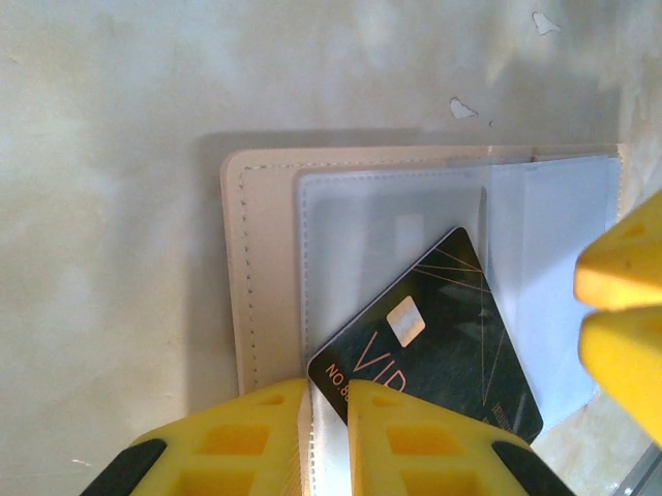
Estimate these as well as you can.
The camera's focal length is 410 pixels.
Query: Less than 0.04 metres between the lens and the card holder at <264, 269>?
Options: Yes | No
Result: No
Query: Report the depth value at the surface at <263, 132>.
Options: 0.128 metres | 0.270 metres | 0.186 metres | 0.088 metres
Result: 0.088 metres
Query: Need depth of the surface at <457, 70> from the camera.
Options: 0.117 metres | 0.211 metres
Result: 0.117 metres
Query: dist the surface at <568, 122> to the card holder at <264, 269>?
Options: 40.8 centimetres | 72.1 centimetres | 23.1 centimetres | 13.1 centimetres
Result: 13.1 centimetres
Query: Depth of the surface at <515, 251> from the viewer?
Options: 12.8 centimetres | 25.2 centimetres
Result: 12.8 centimetres
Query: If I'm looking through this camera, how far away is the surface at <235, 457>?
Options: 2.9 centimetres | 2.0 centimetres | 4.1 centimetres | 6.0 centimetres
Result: 6.0 centimetres
